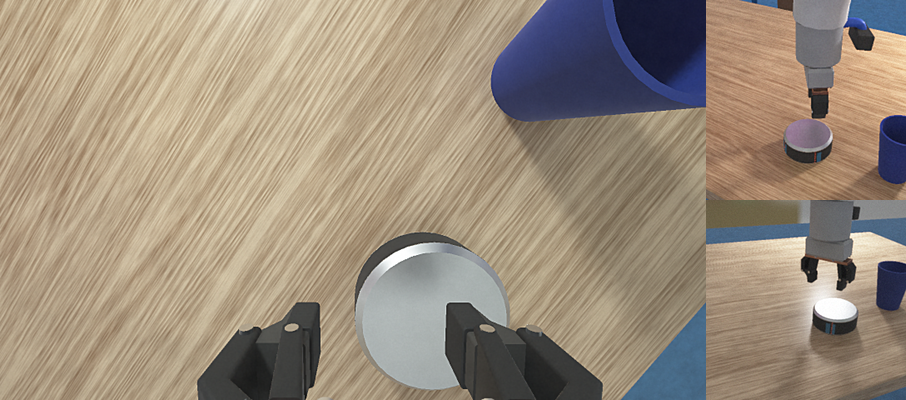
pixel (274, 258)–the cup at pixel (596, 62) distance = 18.0 centimetres
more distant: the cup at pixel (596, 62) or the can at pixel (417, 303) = the can
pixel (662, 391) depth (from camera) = 108.2 centimetres
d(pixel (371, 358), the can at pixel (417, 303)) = 4.0 centimetres
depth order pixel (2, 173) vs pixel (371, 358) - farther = pixel (2, 173)
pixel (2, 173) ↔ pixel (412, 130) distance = 26.0 centimetres
